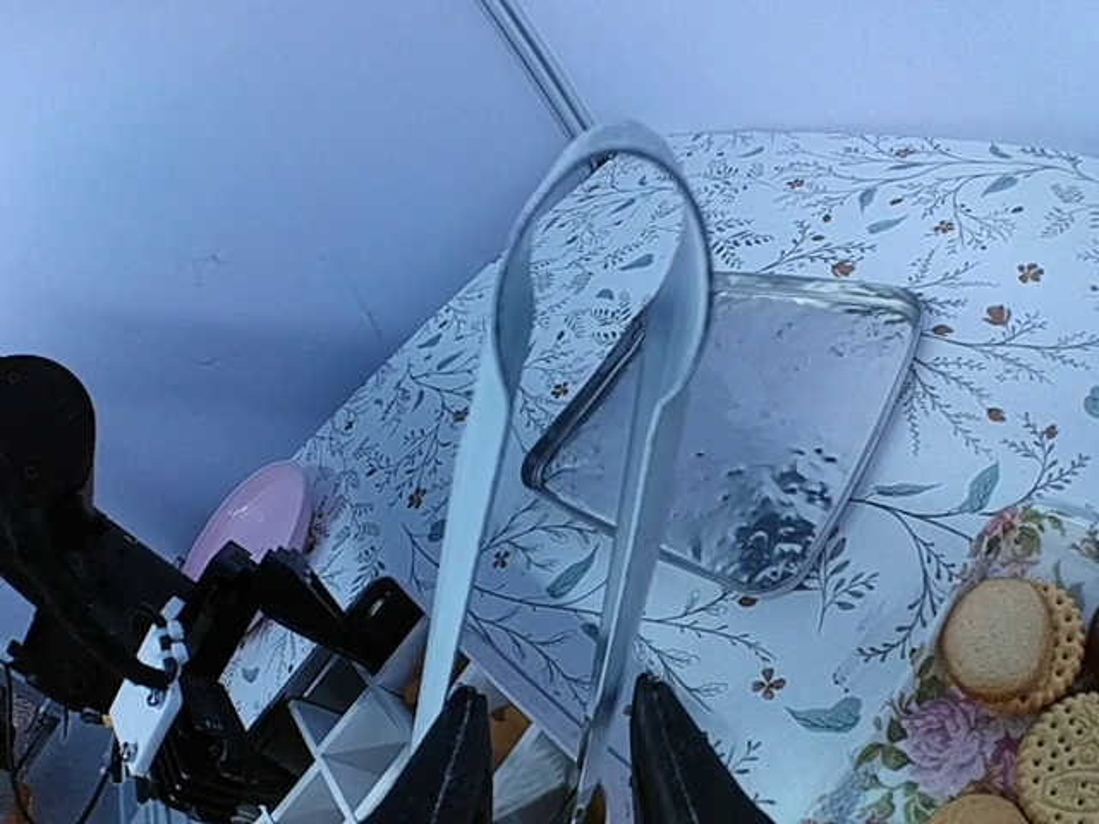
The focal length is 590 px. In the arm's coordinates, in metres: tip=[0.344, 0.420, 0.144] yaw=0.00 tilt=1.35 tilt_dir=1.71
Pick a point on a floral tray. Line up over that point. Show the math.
Floral tray: at (936, 747)
Where the gripper would land: (753, 802)
Error right in the picture ~ 0.067 m
Error up in the picture ~ -0.001 m
Picture right, in the arm's axes = (cos(yaw), sin(yaw)) = (cos(0.00), sin(0.00)) = (1.000, 0.000)
Picture up, in the arm's axes = (-sin(yaw), cos(yaw)) = (0.000, 1.000)
Move = error right * picture right + error up * picture up = 0.067 * (1.000, 0.000) + (-0.001) * (0.000, 1.000) = (0.067, -0.001) m
New position = tip + move = (0.344, 0.420) + (0.067, -0.001) = (0.411, 0.419) m
Distance to move = sqrt(0.067**2 + (-0.001)**2) = 0.067 m
Lined up before the move (within 0.02 m)? 0.067 >= 0.02, so no
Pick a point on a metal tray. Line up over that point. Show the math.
Metal tray: at (795, 387)
Where the gripper would land: (753, 802)
Error right in the picture ~ 0.068 m
Error up in the picture ~ 0.184 m
Picture right, in the arm's axes = (cos(yaw), sin(yaw)) = (cos(0.00), sin(0.00)) = (1.000, 0.000)
Picture up, in the arm's axes = (-sin(yaw), cos(yaw)) = (0.000, 1.000)
Move = error right * picture right + error up * picture up = 0.068 * (1.000, 0.000) + 0.184 * (0.000, 1.000) = (0.068, 0.184) m
New position = tip + move = (0.344, 0.420) + (0.068, 0.184) = (0.412, 0.604) m
Distance to move = sqrt(0.068**2 + 0.184**2) = 0.196 m
Lined up before the move (within 0.02 m)? 0.196 >= 0.02, so no
